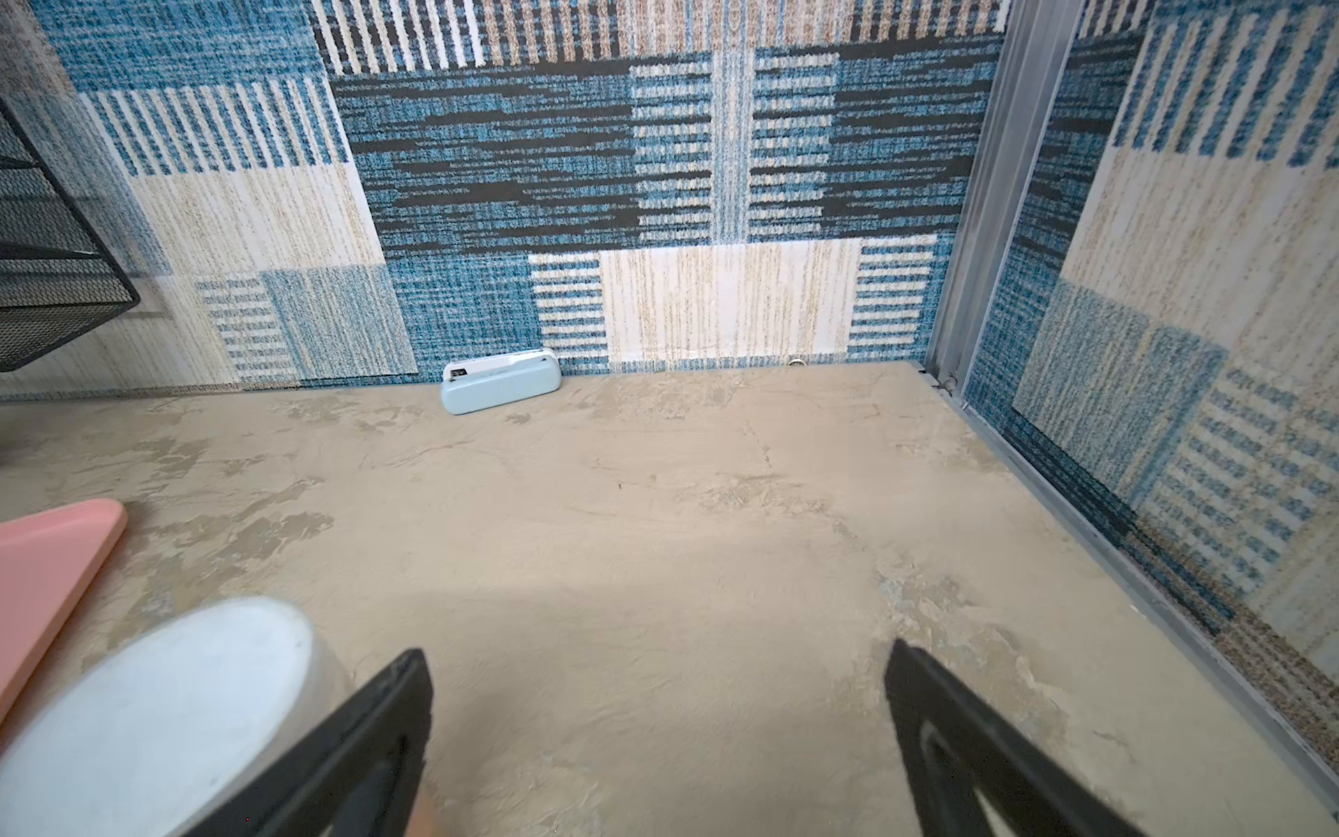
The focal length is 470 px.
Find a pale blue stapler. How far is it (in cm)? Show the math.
Pixel: (499, 381)
Edge pixels: (440, 392), (560, 367)
Span in pixels = √((560 − 440)² + (392 − 367)²) = 123 px
Physical span ≈ 10.6 cm
Distance from the camera = focal length × physical span ÷ span in pixels = 470 × 10.6 ÷ 123 = 40.5 cm
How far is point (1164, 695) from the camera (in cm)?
20.9
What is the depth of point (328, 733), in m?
0.072
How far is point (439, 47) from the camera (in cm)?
38.5
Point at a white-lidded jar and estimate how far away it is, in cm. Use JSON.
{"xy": [166, 718], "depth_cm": 10.2}
